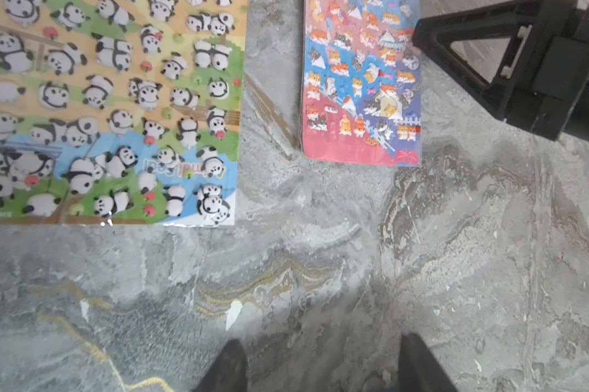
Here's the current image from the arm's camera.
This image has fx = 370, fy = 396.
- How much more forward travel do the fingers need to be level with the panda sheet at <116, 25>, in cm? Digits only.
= 9.8
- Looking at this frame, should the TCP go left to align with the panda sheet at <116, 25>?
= yes
